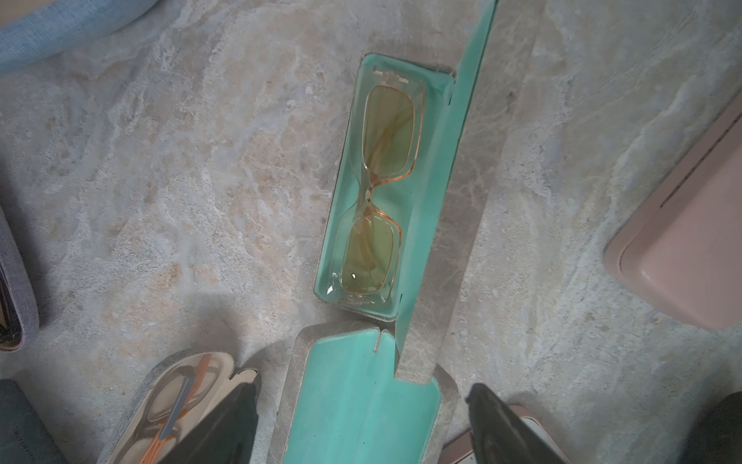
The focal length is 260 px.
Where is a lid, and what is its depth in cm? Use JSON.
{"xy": [359, 416], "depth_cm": 21.3}
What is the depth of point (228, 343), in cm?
22.6
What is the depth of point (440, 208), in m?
0.112
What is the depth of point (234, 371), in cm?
22.7
